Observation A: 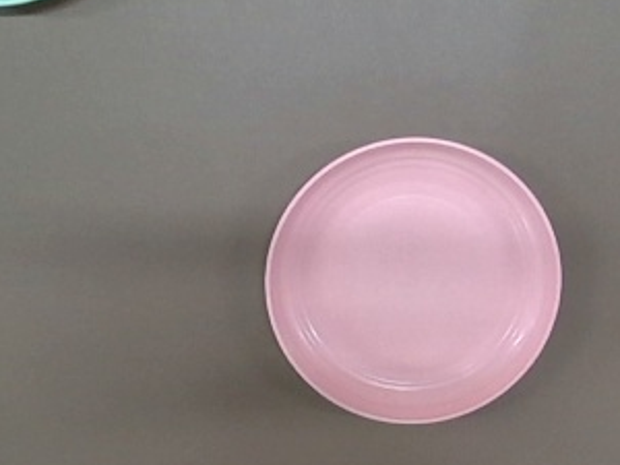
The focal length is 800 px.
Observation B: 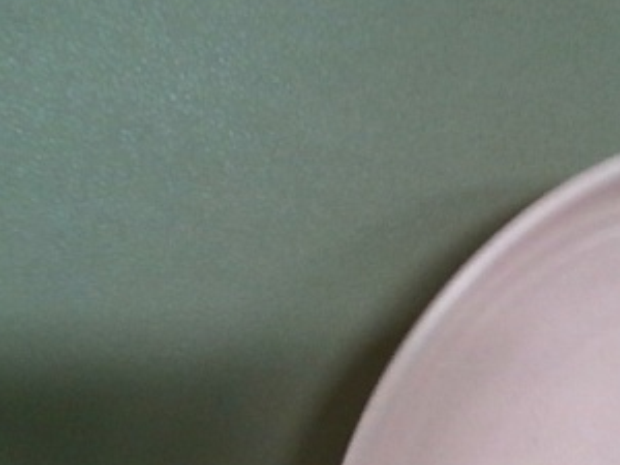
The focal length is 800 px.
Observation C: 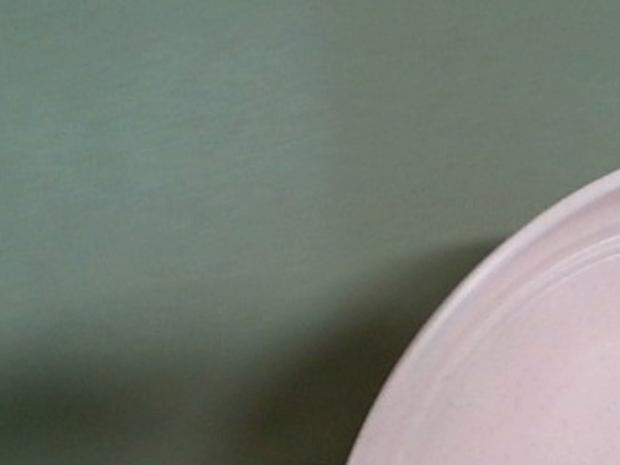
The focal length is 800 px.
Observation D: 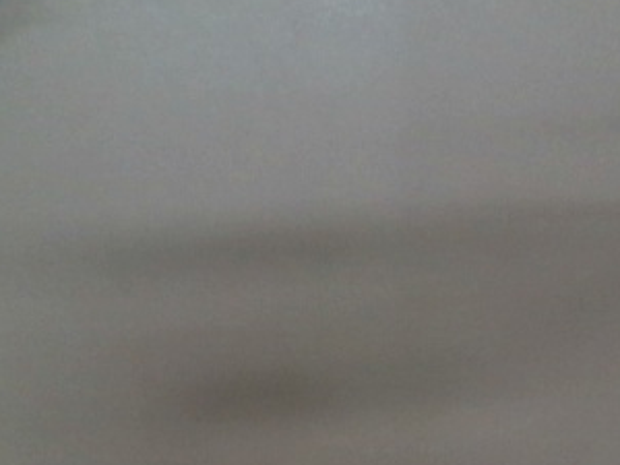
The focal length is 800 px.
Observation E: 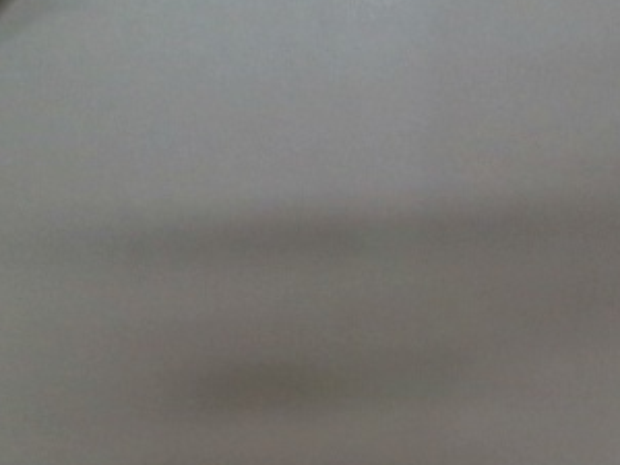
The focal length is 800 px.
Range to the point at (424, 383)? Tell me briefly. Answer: 22.3 inches or so.
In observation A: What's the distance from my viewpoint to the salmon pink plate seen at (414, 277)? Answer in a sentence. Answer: It's 21.8 inches away.
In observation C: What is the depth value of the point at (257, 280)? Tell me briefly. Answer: Approximately 8.7 inches.
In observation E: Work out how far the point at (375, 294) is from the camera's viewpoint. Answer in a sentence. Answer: The depth is 21.8 inches.
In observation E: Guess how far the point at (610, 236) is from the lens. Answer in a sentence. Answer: I'd estimate 21.4 inches.
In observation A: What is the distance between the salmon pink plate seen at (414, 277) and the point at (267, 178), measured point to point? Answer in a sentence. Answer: It's about 4.7 inches.
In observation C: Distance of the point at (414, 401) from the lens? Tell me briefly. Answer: Estimated at 5.8 inches.
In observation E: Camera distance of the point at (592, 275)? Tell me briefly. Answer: 21.6 inches from the camera.
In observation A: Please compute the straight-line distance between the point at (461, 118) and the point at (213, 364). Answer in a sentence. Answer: I get 9.6 inches.
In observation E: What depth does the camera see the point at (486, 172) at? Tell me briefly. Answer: Somewhere near 21.1 inches.
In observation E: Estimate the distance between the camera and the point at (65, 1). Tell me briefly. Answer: Looks like 20.5 inches.
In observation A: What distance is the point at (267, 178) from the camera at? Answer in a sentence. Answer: I'd estimate 21.6 inches.
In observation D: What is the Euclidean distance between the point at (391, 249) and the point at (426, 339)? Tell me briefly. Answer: About 2.8 inches apart.
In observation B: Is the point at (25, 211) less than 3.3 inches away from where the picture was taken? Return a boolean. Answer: False
